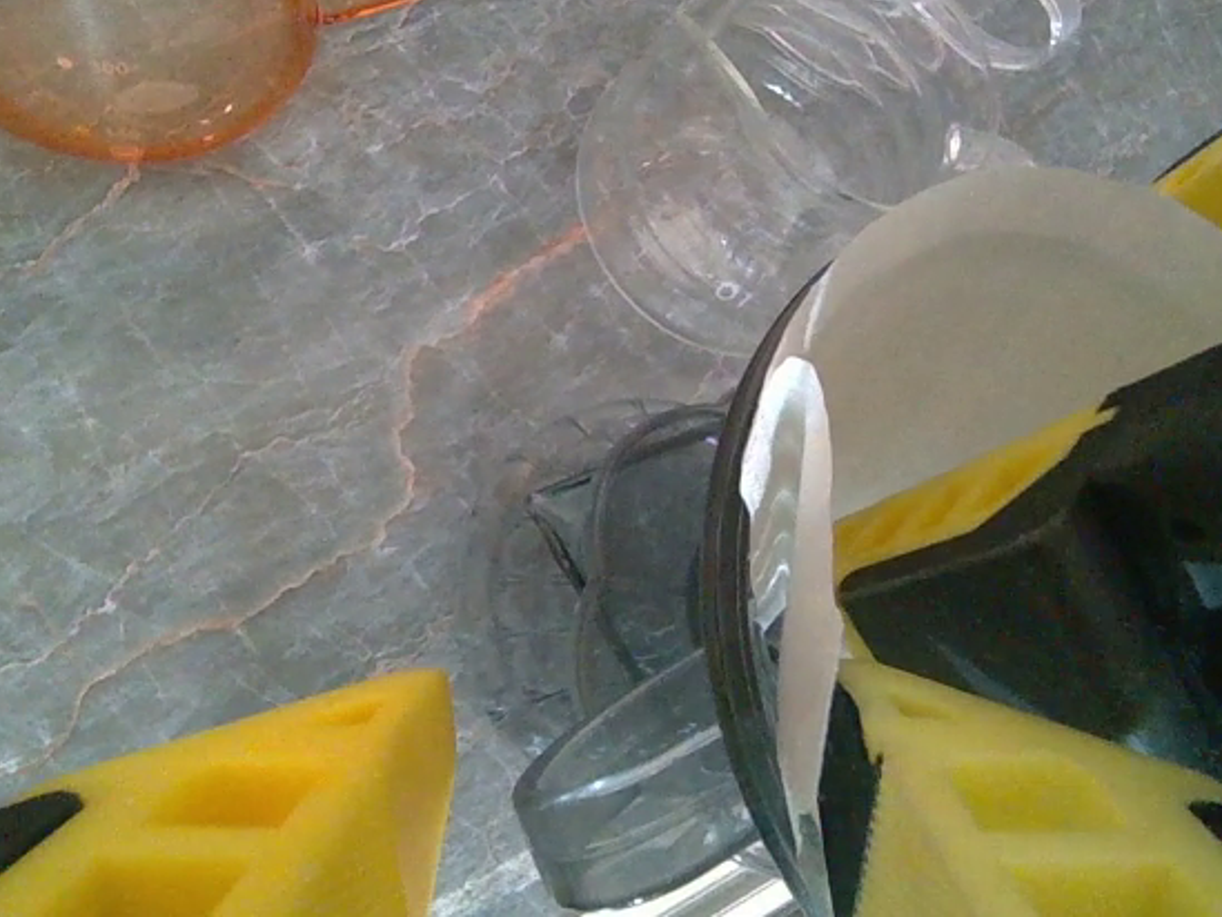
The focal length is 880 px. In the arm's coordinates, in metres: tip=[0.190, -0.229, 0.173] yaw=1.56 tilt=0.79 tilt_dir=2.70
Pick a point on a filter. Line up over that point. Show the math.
Filter: at (1011, 294)
Where the gripper would land: (416, 649)
Error right in the image: about 0.055 m
Error up in the image: about 0.052 m
Image right, in the arm's axes = (cos(yaw), sin(yaw)) = (cos(1.56), sin(1.56)) = (0.011, 1.000)
Image up, in the arm's axes = (-sin(yaw), cos(yaw)) = (-1.000, 0.011)
Move = error right * image right + error up * image up = 0.055 * (0.011, 1.000) + 0.052 * (-1.000, 0.011) = (-0.051, 0.056) m
Goal = tip + move = (0.190, -0.229) + (-0.051, 0.056) = (0.139, -0.173) m
Length of the move = sqrt((-0.051)^2 + 0.056^2) = 0.076 m
Lined up to begin with (within 0.02 m)? 0.076 >= 0.02, so no
